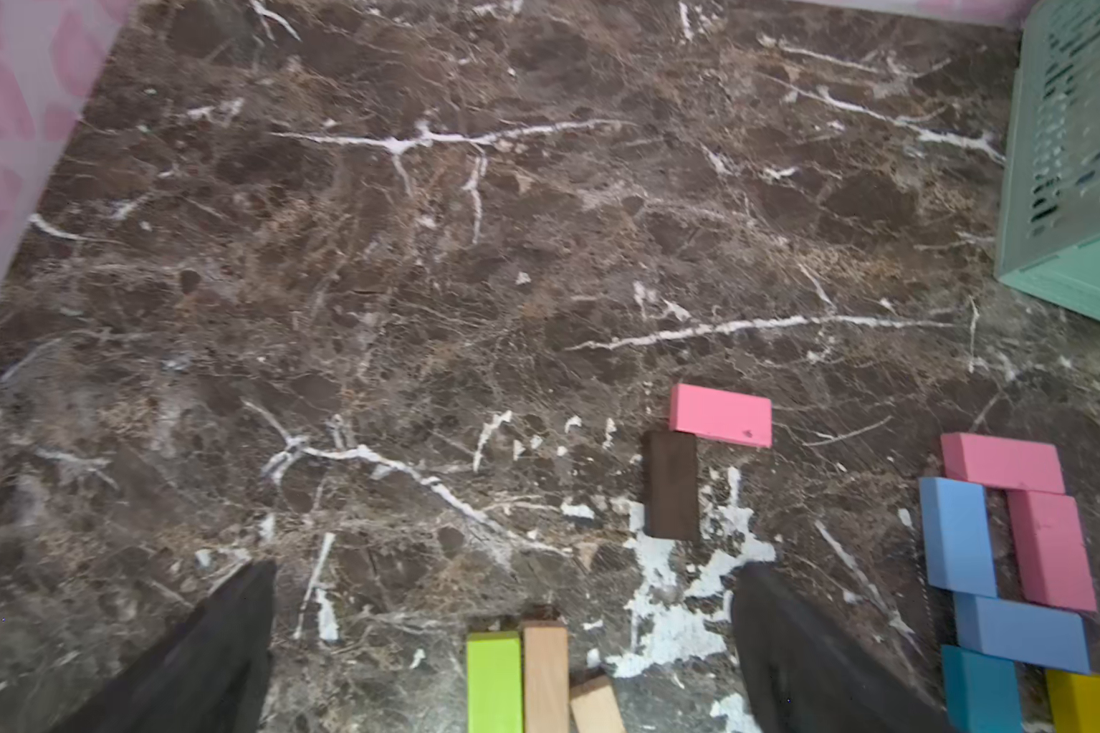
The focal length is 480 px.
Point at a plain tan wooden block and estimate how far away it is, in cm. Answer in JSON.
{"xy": [597, 714], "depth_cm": 26.1}
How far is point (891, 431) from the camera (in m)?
0.323
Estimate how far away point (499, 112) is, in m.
0.393
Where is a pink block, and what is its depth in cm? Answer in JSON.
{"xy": [721, 415], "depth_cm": 30.8}
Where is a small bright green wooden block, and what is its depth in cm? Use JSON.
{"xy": [491, 648], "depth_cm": 27.0}
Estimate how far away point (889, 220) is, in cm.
37.0
